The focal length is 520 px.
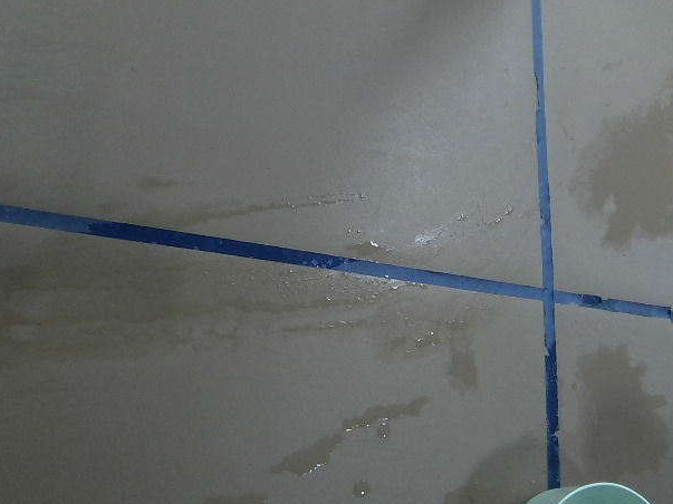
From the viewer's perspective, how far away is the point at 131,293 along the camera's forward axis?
30.7 cm

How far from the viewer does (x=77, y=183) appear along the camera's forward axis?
1.025ft

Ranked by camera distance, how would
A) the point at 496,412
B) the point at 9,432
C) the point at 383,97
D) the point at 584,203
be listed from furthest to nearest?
1. the point at 584,203
2. the point at 383,97
3. the point at 496,412
4. the point at 9,432

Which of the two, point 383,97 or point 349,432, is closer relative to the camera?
point 349,432

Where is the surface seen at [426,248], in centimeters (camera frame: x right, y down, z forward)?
(6.5, -0.3, 37.5)

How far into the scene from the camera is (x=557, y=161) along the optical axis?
0.43 m

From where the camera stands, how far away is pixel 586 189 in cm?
43.5

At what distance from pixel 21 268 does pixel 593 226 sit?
41.3cm

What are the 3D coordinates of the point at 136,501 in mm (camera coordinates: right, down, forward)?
(-109, 136, 283)

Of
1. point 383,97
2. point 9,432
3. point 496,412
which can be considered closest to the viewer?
point 9,432

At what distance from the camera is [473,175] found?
15.86 inches

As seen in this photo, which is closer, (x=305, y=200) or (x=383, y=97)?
(x=305, y=200)

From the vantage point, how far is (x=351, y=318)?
34.5cm

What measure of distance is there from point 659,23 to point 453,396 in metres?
0.44

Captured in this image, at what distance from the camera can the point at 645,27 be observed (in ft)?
1.67

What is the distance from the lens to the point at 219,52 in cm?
36.1

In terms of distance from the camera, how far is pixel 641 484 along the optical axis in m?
0.38

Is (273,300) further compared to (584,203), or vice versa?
(584,203)

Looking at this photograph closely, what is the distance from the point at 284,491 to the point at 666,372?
0.32 m

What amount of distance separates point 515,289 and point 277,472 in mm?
215

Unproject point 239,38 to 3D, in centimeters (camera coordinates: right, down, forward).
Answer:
(-6.8, -15.0, 36.8)

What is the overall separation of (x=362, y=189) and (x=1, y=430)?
258mm

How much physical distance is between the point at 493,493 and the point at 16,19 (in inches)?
17.05
